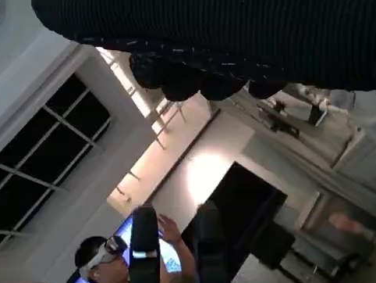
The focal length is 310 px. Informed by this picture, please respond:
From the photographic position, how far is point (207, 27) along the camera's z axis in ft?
0.219

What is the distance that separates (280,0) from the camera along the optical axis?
0.059 m

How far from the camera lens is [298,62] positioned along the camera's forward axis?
6.3cm

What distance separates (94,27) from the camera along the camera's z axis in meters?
0.078

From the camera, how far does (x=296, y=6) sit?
59 mm

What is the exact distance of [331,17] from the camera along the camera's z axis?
0.187 ft
